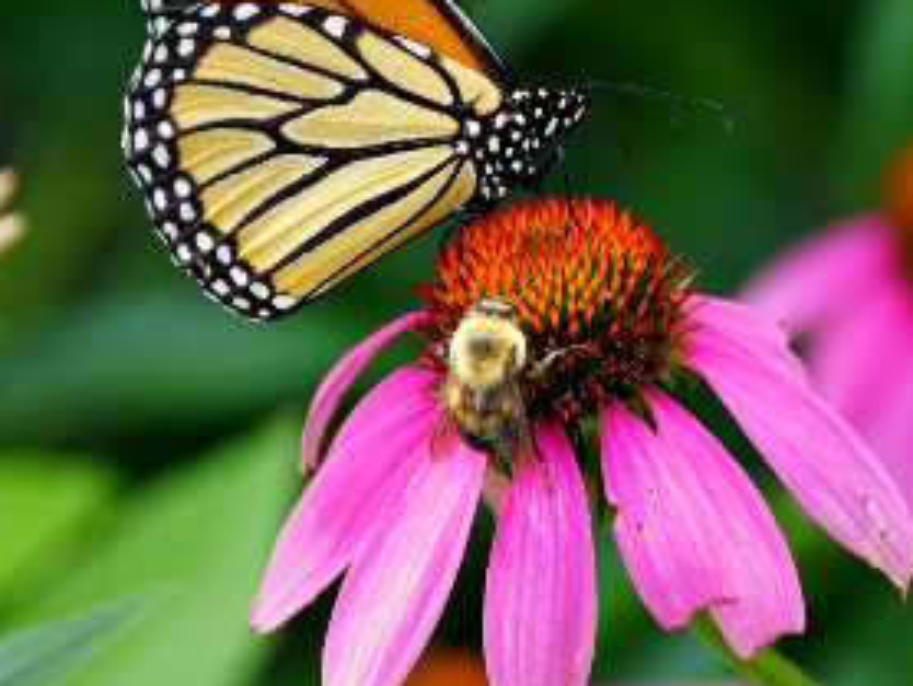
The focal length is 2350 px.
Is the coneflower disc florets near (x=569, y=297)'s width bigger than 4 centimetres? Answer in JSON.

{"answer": false}

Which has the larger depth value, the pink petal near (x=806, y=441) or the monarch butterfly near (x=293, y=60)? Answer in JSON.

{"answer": "monarch butterfly"}

